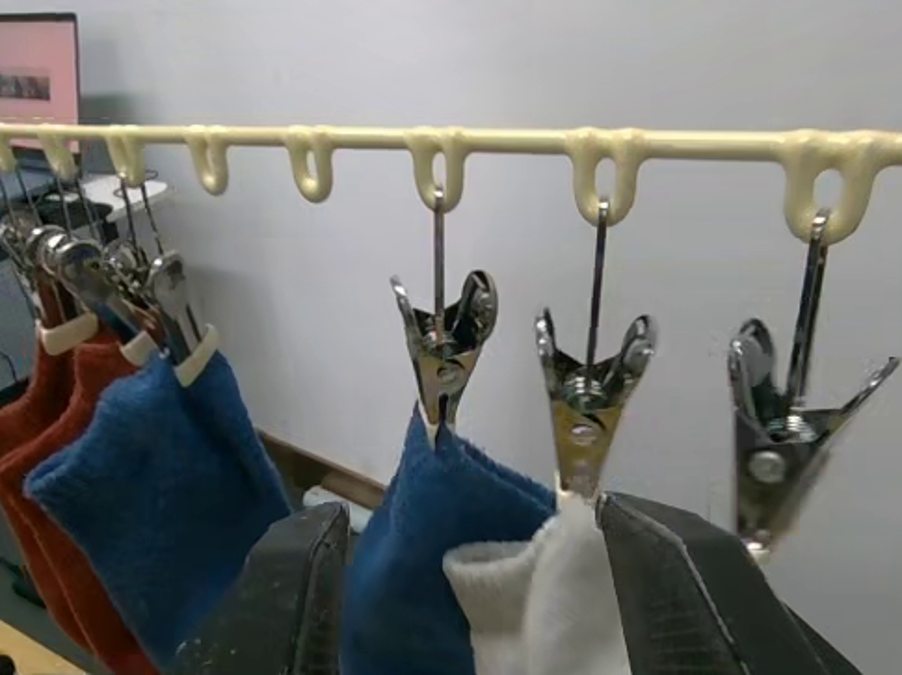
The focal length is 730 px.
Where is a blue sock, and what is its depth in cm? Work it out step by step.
Position in the image: (166, 491)
Opposite edges: (91, 561), (256, 437)
Span in pixels = √((256 - 91)² + (561 - 437)²) = 206 px
Physical span ≈ 7.9 cm
Depth = focal length · physical span / span in pixels = 730 · 7.9 / 206 = 28.0 cm
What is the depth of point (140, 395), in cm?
26.4
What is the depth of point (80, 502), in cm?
26.4
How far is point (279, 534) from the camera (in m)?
0.09
